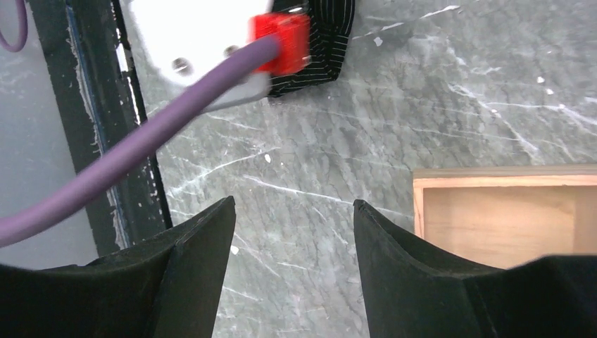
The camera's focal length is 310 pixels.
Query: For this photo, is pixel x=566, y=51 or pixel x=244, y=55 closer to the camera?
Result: Pixel x=244, y=55.
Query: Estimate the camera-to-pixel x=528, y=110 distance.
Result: Approximately 225 mm.
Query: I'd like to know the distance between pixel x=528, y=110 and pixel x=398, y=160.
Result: Approximately 101 mm.
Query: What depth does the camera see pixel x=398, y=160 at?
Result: Approximately 260 mm.
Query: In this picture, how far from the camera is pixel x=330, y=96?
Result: Approximately 270 mm.
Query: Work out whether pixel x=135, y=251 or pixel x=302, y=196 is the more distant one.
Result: Pixel x=302, y=196.
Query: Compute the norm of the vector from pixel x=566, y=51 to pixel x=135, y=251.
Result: Approximately 286 mm.
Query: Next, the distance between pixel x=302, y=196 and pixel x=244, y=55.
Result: Approximately 211 mm.
